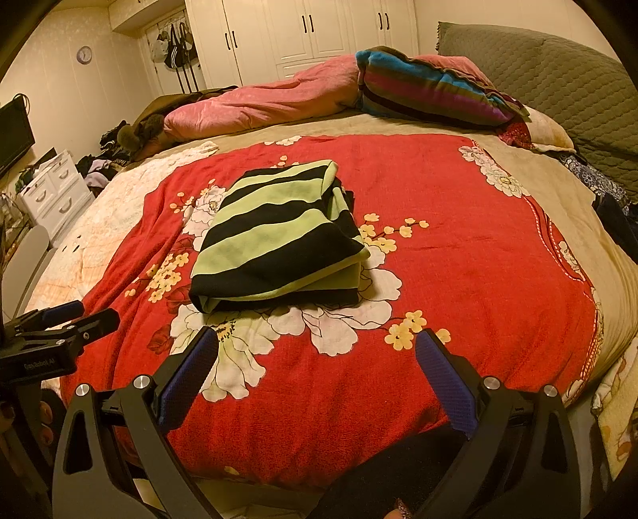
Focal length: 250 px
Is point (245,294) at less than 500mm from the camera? Yes.
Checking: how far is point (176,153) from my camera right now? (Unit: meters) Looks like 0.811m.
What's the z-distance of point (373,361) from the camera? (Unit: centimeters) Roughly 20.4cm from the viewpoint.
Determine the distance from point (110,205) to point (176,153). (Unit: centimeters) Just about 34.9cm.
